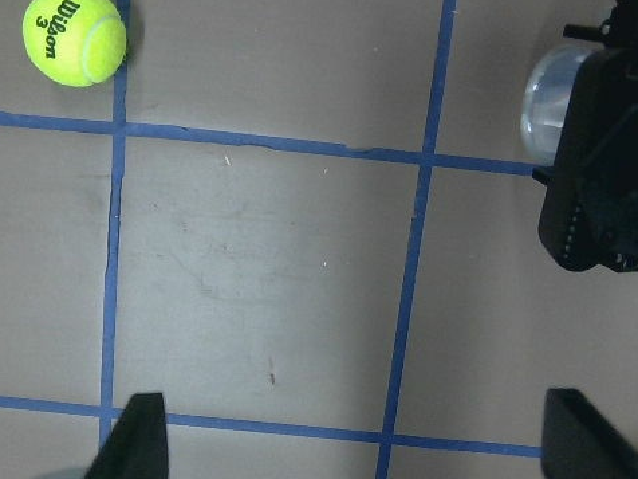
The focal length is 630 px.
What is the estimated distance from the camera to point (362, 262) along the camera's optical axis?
503 mm

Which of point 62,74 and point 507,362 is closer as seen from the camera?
point 62,74

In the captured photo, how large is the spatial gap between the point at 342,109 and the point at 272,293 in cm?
15.5

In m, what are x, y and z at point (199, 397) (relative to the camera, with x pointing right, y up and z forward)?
(-0.101, -0.133, 0.522)

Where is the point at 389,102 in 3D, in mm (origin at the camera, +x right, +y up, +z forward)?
(53, 104, 481)

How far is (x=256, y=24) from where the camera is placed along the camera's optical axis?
0.469 meters

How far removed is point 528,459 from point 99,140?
44.2 cm

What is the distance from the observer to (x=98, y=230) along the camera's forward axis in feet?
1.621

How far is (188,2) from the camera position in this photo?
465mm

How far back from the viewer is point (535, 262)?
505 millimetres

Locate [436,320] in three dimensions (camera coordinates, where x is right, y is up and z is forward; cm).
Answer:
(9.6, -6.6, 51.3)

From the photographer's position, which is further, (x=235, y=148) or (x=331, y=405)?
(x=331, y=405)

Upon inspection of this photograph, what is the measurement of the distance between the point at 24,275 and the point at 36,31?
19.5 cm

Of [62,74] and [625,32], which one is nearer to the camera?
[625,32]

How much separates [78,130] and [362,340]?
0.278m

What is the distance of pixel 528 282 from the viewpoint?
1.669 feet

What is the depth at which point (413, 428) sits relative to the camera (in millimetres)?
531

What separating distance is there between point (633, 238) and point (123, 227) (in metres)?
0.367

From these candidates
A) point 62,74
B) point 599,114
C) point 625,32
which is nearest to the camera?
point 599,114

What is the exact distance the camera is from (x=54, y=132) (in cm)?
48.0

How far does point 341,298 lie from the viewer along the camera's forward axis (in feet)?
1.668

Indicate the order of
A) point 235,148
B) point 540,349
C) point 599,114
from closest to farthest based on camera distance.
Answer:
point 599,114 < point 235,148 < point 540,349

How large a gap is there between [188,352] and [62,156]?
184mm
